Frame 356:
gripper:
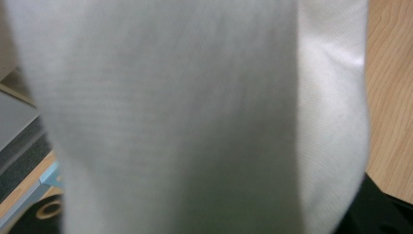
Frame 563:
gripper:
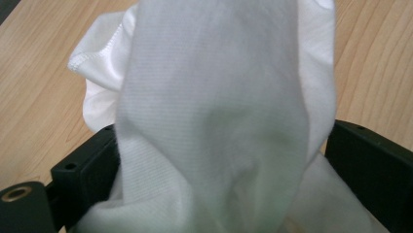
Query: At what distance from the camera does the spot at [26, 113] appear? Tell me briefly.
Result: Somewhere near 0.207 m.
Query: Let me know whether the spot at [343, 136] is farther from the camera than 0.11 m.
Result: no
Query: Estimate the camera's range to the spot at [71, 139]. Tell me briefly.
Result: 0.186 m, roughly.
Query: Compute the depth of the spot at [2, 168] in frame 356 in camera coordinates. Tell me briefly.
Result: I'd estimate 1.304 m.
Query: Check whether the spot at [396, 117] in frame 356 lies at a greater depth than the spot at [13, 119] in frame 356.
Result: no
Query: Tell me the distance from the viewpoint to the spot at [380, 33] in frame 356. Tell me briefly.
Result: It's roughly 0.291 m from the lens.
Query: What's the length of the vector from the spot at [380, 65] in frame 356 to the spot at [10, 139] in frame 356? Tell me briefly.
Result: 1.718 m or so.
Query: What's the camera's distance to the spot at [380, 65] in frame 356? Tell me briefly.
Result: Approximately 0.271 m.
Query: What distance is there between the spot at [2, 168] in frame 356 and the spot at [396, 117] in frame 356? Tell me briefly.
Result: I'd say 1.853 m.
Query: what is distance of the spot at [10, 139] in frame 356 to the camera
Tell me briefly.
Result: Around 1.252 m.
